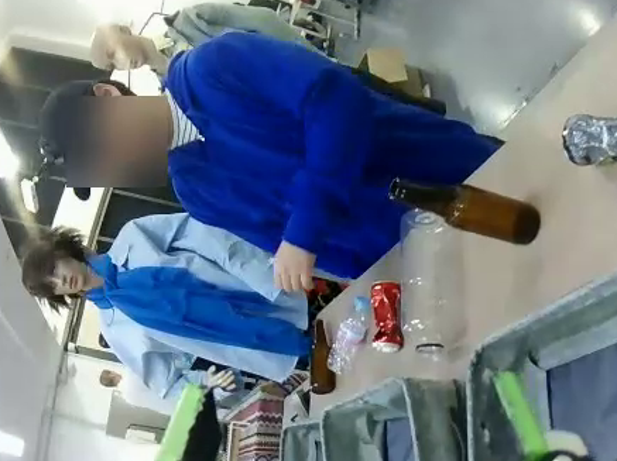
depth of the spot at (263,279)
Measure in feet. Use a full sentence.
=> Measured from the camera, the spot at (263,279) is 4.5 ft away.
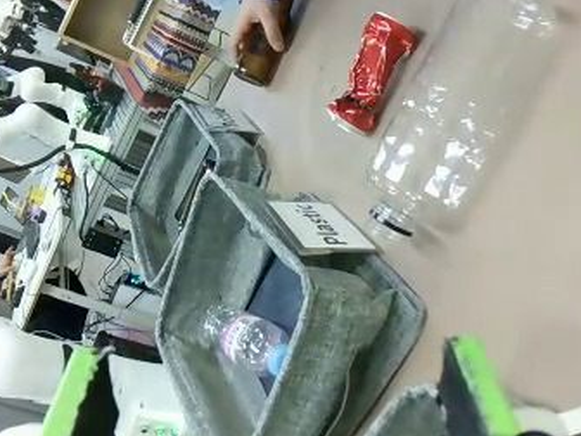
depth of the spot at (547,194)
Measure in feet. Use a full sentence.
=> Measured from the camera, the spot at (547,194) is 1.4 ft away.
